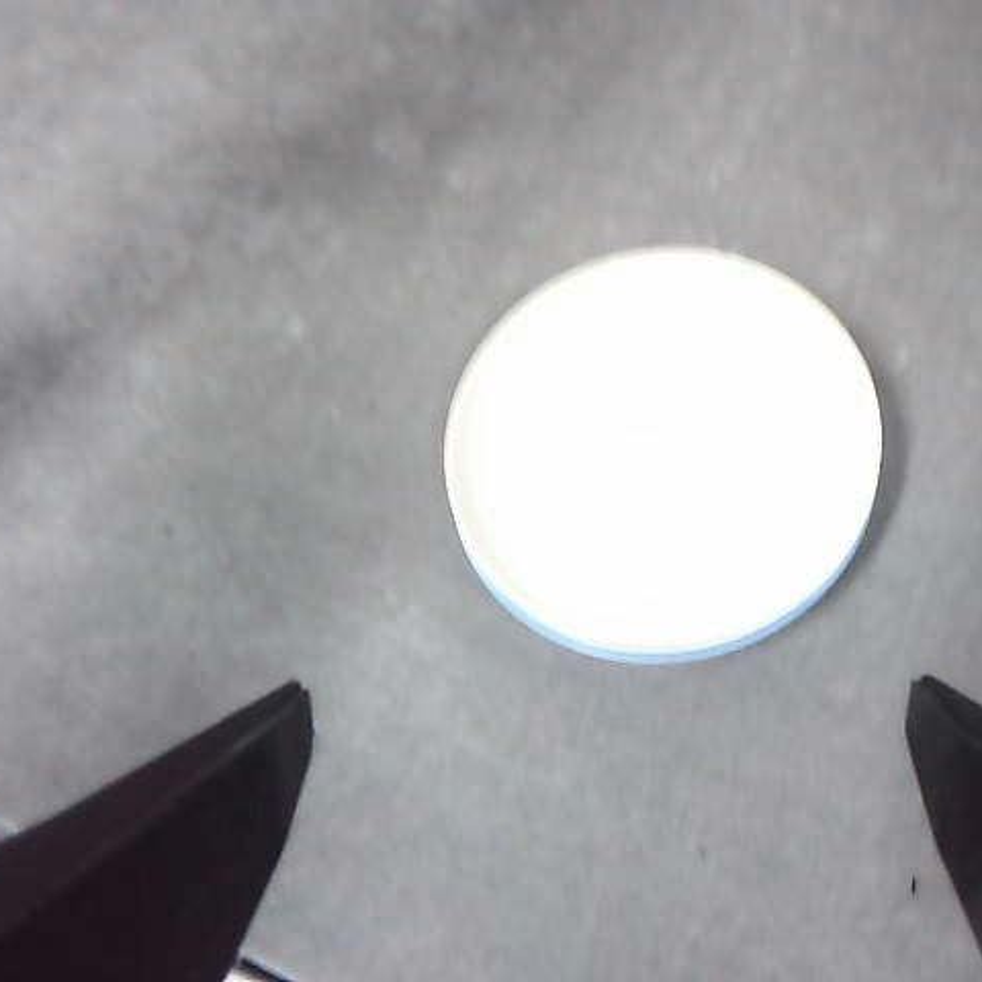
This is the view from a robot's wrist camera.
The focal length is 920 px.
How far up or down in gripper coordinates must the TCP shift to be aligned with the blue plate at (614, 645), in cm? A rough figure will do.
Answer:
down 14 cm
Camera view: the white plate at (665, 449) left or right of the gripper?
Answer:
right
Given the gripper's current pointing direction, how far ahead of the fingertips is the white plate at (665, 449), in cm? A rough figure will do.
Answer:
33 cm
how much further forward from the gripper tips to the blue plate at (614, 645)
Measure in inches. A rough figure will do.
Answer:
10 in
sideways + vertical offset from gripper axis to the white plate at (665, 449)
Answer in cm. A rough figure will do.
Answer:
right 3 cm, down 8 cm
